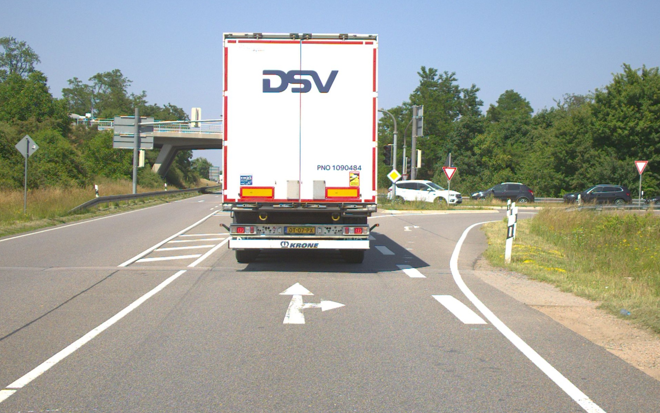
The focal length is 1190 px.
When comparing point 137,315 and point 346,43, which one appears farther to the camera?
point 346,43

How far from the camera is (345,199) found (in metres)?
19.4

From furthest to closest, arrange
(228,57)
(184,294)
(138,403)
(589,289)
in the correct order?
(228,57) > (589,289) > (184,294) > (138,403)

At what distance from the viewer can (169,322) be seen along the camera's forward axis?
12757mm

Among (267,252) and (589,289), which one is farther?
(267,252)

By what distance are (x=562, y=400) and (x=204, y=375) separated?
9.22 ft

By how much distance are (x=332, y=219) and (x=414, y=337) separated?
975 cm

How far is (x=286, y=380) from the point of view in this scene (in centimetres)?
921

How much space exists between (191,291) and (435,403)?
8506mm

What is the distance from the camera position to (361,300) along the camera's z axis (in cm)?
1546

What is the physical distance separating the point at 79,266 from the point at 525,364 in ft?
40.7

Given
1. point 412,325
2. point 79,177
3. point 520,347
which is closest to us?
point 520,347

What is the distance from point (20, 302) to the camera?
1475 centimetres

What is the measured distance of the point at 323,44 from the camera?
1944 centimetres

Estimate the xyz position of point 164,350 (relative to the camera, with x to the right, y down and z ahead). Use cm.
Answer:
(-148, 128, 1064)

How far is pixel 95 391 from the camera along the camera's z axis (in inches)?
339

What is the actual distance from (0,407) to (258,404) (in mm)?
1731

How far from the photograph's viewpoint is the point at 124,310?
45.7ft

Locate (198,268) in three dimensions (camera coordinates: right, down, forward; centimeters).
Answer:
(-222, 105, 2020)

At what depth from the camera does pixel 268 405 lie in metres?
8.22

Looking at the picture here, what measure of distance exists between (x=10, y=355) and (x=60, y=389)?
6.34ft

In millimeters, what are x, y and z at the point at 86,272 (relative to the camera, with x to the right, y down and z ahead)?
(-3909, 1054, 19112)

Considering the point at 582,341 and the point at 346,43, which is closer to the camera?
the point at 582,341
